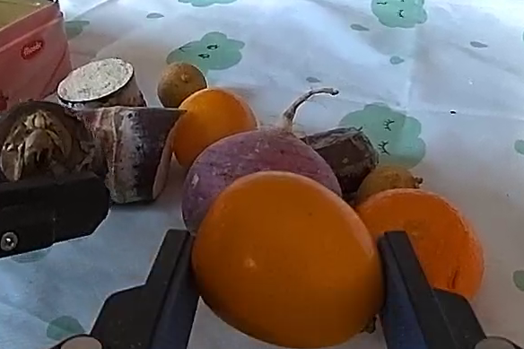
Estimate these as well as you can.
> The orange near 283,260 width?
Maybe 40 mm.
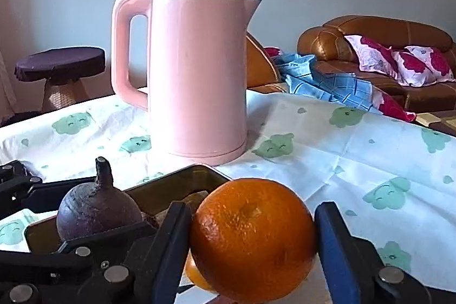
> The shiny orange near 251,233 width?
Maybe 43 mm.
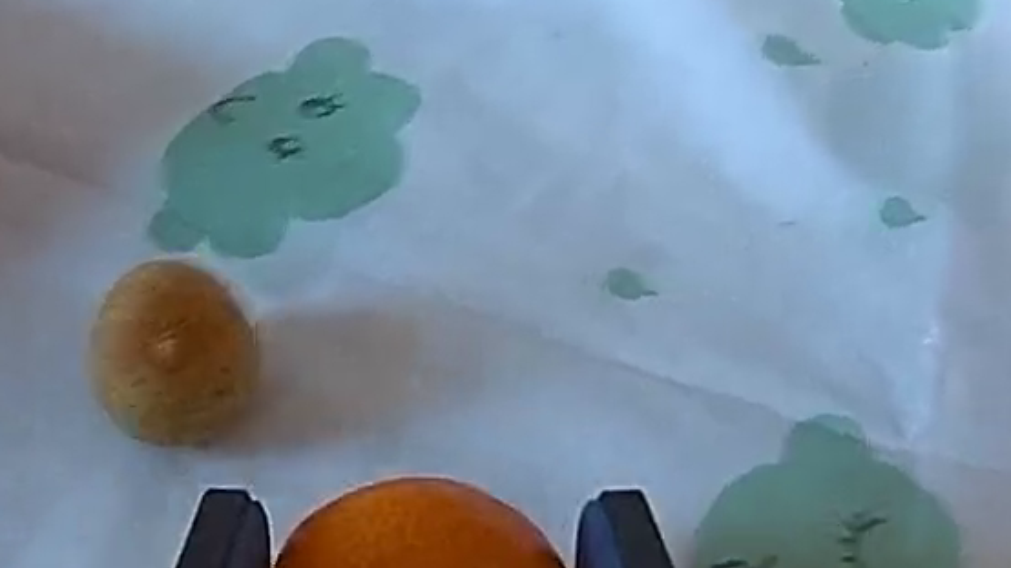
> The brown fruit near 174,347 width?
Maybe 25 mm.
